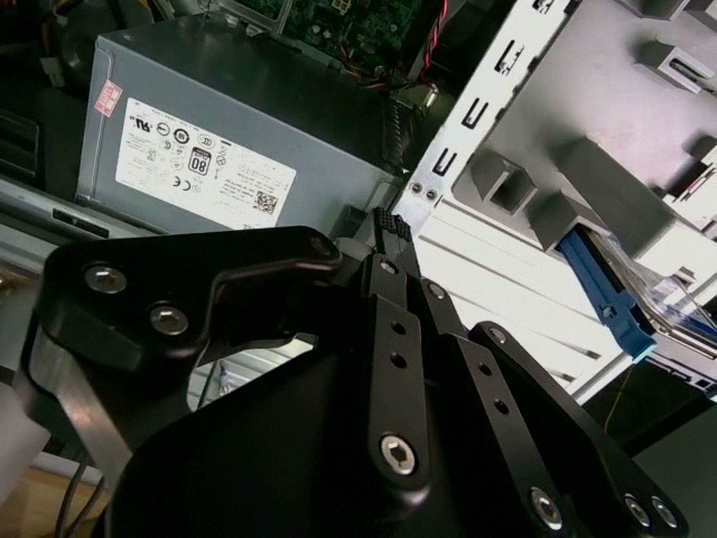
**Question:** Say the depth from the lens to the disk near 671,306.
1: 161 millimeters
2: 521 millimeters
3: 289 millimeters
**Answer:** 3: 289 millimeters

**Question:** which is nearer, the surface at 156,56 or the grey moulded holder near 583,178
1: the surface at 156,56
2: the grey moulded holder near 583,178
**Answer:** 1: the surface at 156,56

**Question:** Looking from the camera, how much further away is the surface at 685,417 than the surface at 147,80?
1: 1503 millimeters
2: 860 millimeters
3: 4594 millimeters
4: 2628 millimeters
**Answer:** 1: 1503 millimeters

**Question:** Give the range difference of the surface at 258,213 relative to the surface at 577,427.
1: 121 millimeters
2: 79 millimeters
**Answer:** 1: 121 millimeters

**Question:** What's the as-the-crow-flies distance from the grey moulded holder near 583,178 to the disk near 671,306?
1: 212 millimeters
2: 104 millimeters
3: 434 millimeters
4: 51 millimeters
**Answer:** 2: 104 millimeters

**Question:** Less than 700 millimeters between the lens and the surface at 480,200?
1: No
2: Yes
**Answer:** 2: Yes

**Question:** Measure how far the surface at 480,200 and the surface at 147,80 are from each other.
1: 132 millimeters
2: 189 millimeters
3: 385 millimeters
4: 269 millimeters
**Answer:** 4: 269 millimeters

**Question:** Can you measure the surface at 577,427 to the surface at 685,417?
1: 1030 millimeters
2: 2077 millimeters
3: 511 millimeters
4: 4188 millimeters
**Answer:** 2: 2077 millimeters

